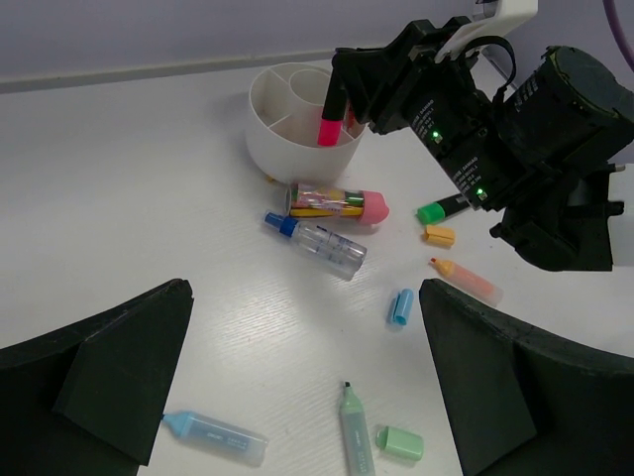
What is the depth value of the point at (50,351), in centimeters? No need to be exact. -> 8 cm.
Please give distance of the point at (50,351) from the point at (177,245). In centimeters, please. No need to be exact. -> 37 cm.
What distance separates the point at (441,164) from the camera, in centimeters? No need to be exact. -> 32 cm.
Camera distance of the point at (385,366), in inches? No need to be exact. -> 17 in.
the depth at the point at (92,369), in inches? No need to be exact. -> 3 in.
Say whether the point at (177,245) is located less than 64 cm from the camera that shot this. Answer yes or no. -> Yes.
